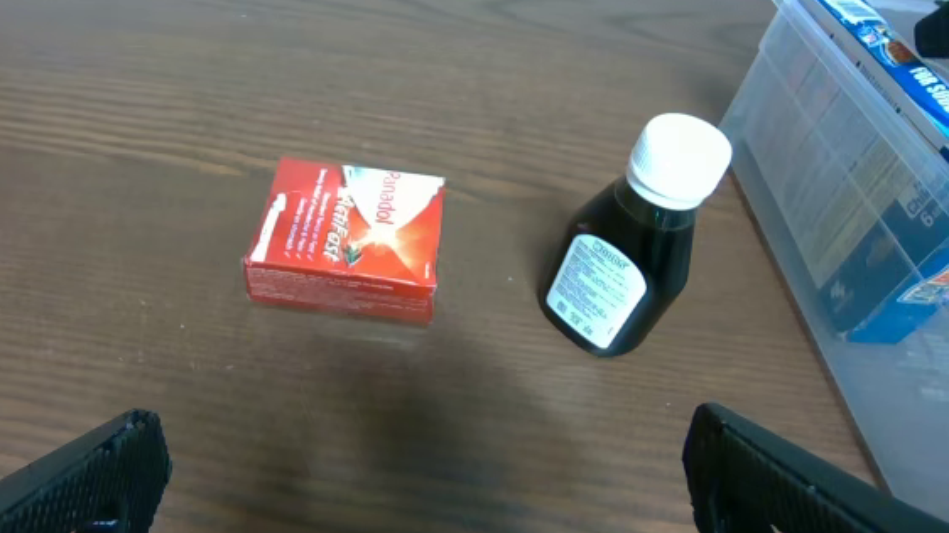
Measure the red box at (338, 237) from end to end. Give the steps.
Physical span ≈ 8.0 cm
Opposite edges: (261, 228), (437, 250)
Span in pixels = √((437 − 261)² + (250 − 228)²) = 177 px
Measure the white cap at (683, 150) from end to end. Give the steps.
Physical span ≈ 3.3 cm
Opposite edges: (657, 204), (699, 120)
Span in pixels = √((699 − 657)² + (204 − 120)²) = 94 px
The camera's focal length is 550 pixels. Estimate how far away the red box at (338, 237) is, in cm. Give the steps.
Distance from the camera = focal length × physical span ÷ span in pixels = 550 × 8.0 ÷ 177 = 24.9 cm
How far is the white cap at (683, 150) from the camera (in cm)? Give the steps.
Distance from the camera = focal length × physical span ÷ span in pixels = 550 × 3.3 ÷ 94 = 19.3 cm
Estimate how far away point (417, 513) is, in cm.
20.4
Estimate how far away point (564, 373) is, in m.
0.248
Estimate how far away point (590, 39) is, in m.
0.458
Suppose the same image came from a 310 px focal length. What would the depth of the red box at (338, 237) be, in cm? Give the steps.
Distance from the camera = focal length × physical span ÷ span in pixels = 310 × 8.0 ÷ 177 = 14.0 cm
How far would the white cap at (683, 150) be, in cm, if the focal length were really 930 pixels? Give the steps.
Distance from the camera = focal length × physical span ÷ span in pixels = 930 × 3.3 ÷ 94 = 32.6 cm
